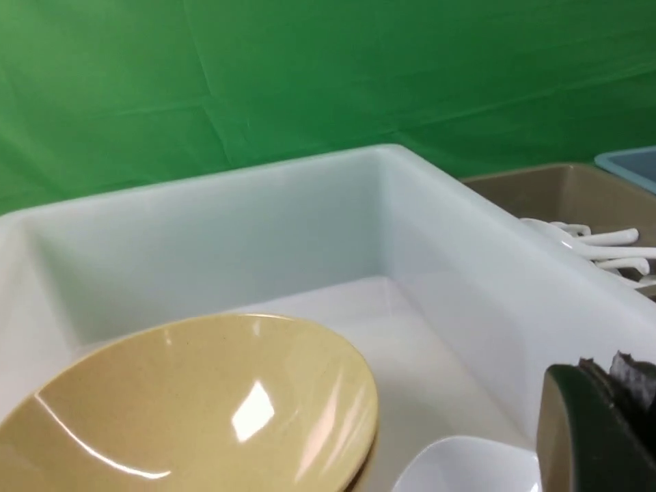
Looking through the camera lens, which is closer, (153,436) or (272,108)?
(153,436)

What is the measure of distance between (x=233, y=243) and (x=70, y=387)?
26.7cm

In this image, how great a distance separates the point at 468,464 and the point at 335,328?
0.794 feet

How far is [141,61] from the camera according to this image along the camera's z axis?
619 mm

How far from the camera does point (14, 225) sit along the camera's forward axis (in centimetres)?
59.8

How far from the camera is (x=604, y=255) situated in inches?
22.95

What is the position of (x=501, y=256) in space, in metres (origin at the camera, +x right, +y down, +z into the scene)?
(0.127, 0.008, 0.443)

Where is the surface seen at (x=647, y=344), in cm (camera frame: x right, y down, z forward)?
(16.4, 5.0, 30.9)

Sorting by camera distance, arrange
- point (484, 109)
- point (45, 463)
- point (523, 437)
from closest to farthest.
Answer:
point (45, 463)
point (523, 437)
point (484, 109)

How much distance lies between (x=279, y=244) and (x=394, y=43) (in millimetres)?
247

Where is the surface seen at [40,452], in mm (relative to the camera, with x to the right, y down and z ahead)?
(-176, 127, 391)

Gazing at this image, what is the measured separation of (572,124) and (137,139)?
492 mm

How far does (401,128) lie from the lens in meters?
0.691

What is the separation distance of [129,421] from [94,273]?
9.68 inches

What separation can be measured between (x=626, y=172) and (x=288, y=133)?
14.72 inches

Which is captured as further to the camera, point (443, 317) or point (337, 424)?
point (443, 317)

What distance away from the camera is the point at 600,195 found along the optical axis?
2.203 feet

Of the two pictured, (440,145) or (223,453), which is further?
(440,145)

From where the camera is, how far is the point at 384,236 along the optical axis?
69.2 centimetres

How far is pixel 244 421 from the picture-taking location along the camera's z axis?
0.453 m

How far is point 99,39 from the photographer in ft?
1.983

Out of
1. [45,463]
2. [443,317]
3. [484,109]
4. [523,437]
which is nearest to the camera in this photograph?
[45,463]

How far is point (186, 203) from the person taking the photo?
637 millimetres
